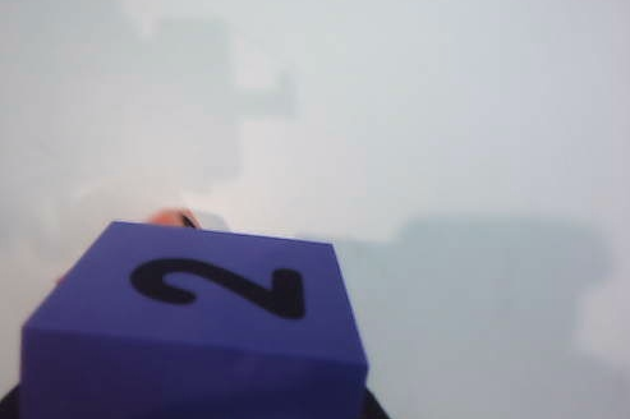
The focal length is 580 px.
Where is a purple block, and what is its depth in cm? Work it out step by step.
Location: (188, 350)
Opposite edges: (22, 347), (361, 347)
Apparent size = 361 - 22 = 339 px
True size ≈ 5.0 cm
Distance = focal length * true size / apparent size = 580 * 5.0 / 339 = 8.6 cm
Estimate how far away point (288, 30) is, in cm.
26.1
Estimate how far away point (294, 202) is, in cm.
25.8
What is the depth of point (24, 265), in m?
0.269
